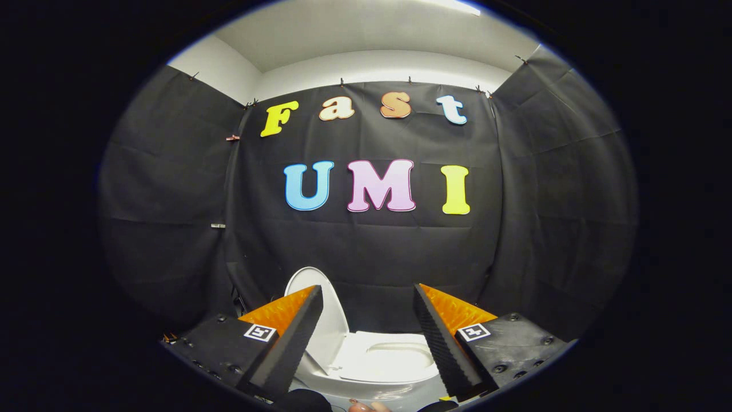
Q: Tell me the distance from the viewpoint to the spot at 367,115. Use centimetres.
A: 103.4 cm.
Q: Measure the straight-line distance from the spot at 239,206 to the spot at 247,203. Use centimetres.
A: 8.1 cm.
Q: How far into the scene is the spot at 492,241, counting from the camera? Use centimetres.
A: 89.6 cm.
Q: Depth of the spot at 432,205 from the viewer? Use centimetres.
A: 93.6 cm.
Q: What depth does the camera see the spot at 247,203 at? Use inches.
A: 41.1 in.
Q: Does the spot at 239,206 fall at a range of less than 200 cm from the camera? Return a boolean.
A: True
